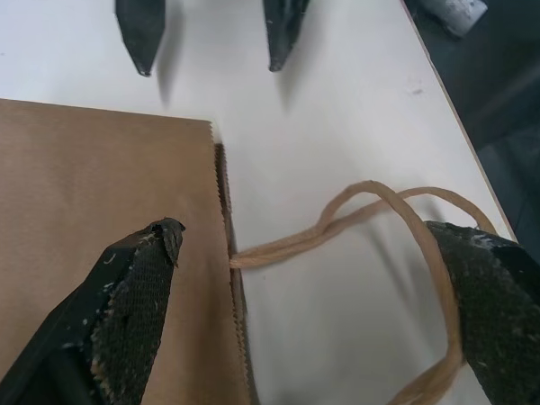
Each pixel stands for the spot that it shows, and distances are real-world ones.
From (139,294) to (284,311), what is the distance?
84mm

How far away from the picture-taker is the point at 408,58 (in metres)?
0.170

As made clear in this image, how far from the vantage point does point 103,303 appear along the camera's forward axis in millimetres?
62

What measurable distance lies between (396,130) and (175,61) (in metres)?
0.135

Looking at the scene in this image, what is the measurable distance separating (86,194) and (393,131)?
12.8 cm

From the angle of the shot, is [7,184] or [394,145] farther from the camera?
[394,145]

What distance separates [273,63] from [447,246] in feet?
0.369

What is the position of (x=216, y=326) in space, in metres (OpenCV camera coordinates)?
(-0.020, 0.045, 0.131)

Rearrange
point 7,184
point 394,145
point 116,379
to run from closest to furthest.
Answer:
point 116,379 < point 7,184 < point 394,145

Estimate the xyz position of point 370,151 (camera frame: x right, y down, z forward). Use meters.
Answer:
(0.045, -0.023, 0.161)

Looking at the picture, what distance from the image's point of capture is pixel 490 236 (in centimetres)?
7.8

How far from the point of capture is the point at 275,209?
0.163 meters

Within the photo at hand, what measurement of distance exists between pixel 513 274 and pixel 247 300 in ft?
0.344

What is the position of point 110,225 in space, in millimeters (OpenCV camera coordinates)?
(-53, 8, 119)

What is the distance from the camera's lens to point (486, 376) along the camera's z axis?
0.238 feet

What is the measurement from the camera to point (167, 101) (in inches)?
8.10

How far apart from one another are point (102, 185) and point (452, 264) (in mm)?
114

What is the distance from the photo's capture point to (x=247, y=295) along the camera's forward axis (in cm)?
15.1

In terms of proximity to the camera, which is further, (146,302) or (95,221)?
(95,221)

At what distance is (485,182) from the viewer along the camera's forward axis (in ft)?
0.464

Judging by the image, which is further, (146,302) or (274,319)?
(274,319)

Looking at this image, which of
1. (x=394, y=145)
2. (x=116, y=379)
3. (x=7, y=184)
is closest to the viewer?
(x=116, y=379)

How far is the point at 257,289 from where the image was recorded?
0.497 feet
